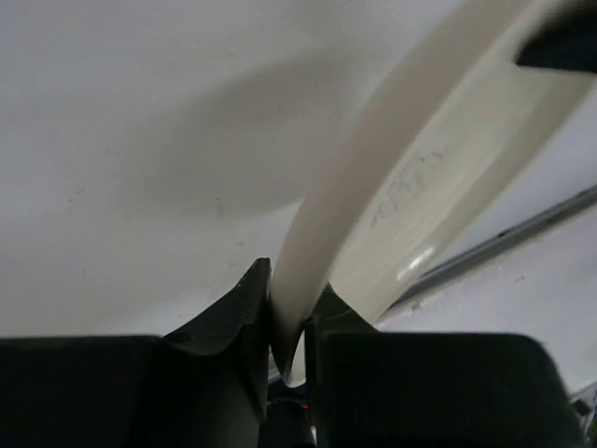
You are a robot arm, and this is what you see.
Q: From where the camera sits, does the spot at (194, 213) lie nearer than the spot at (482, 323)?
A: yep
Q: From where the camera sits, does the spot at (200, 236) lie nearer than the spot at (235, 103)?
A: nope
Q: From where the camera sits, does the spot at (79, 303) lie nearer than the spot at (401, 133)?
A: nope
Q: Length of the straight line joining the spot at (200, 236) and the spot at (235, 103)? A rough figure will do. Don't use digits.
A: one hundred one millimetres
